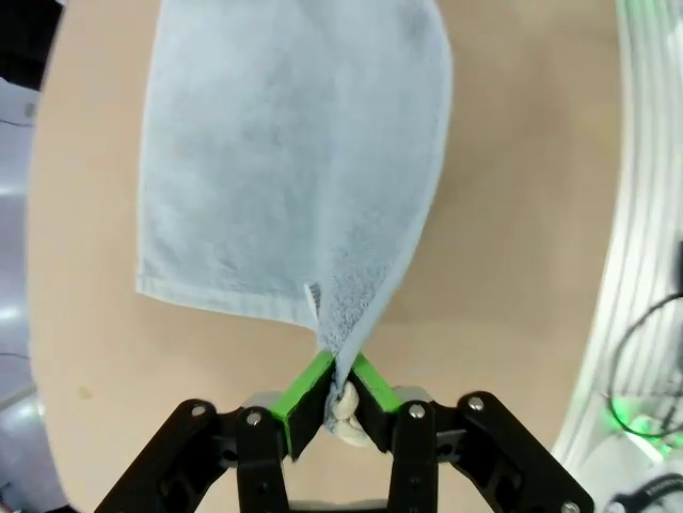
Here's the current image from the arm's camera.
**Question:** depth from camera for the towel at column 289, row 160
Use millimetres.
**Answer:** 295 millimetres.

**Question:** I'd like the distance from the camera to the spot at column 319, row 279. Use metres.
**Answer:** 0.305 metres.

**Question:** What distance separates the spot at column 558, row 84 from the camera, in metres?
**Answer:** 0.254 metres.

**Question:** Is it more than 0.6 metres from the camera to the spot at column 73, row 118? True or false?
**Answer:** False.

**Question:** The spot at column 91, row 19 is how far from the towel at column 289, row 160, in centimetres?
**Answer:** 30.5 centimetres.

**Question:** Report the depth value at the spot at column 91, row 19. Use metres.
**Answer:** 0.303 metres.

